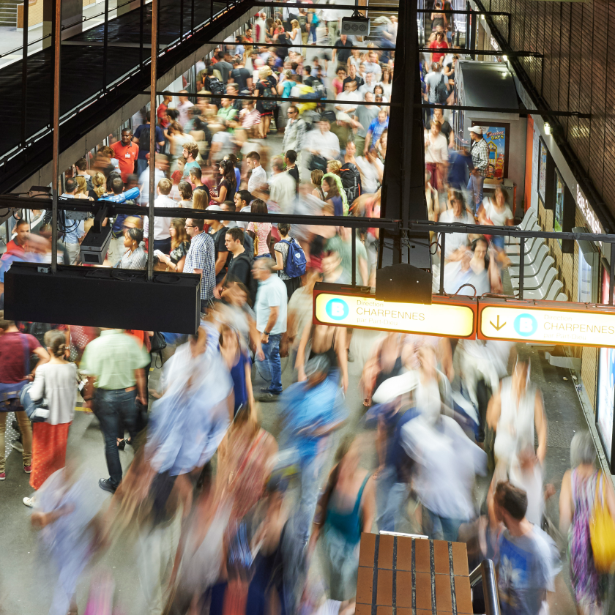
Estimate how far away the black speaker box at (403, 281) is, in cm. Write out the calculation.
Edges: (375, 283), (432, 283)
Actual span ≈ 37.6 cm
Span in the image = 432 - 375 = 57 px
Focal length ≈ 760 px
Depth = focal length × actual span / span in the image = 760 × 37.6 / 57 = 501.3 cm
